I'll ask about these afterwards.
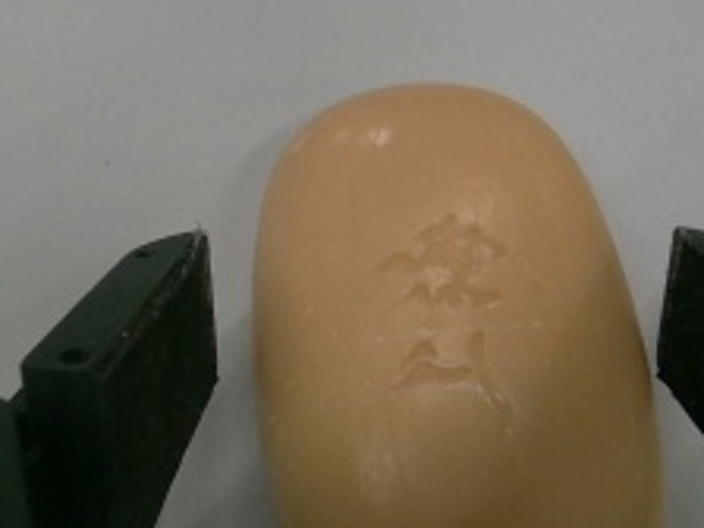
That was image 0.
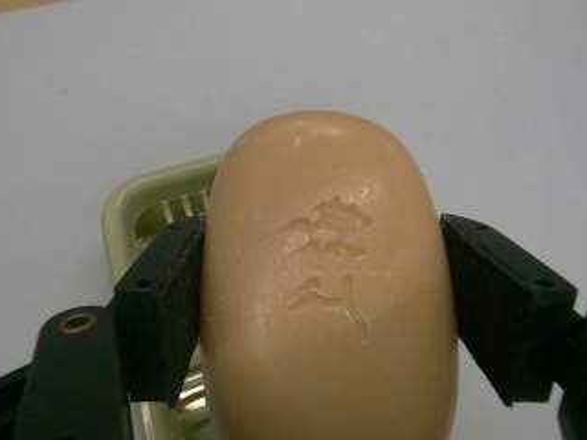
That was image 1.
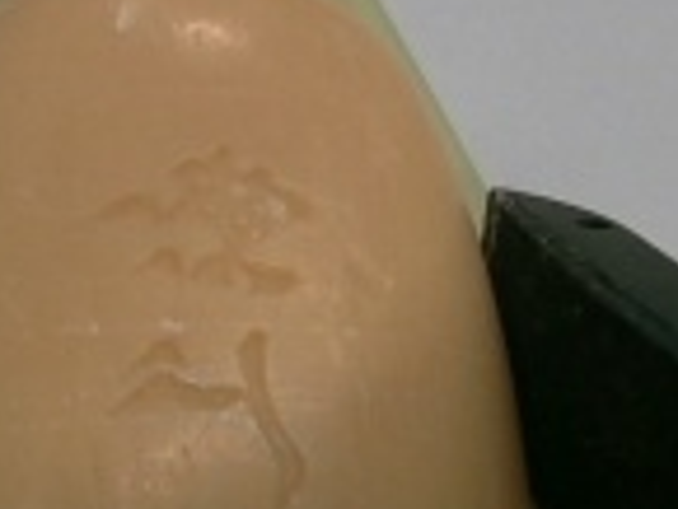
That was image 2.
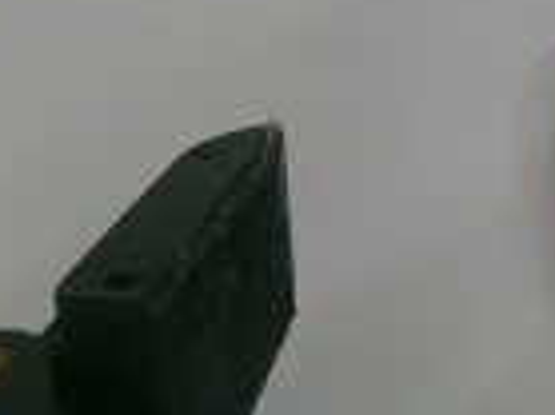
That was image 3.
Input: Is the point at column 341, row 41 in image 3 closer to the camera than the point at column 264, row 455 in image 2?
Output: no
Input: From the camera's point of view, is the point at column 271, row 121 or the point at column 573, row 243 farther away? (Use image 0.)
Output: the point at column 271, row 121
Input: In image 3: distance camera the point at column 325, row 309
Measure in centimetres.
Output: 18.8 cm
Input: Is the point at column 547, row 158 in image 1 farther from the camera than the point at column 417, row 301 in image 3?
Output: yes
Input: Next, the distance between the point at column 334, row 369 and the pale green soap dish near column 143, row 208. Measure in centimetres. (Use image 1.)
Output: 12.4 cm
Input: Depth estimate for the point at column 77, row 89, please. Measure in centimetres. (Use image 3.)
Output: 22.9 cm
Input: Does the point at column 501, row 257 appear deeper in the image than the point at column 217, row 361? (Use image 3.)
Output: yes
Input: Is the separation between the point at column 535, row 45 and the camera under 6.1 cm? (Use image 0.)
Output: no
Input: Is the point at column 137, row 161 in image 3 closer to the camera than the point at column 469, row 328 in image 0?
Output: no
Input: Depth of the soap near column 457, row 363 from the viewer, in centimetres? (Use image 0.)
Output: 9.4 cm
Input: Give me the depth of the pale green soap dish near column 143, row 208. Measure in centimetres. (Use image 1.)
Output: 16.7 cm
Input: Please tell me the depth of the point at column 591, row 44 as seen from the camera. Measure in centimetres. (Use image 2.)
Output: 17.5 cm
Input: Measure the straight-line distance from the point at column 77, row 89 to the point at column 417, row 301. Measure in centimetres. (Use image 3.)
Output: 10.2 cm
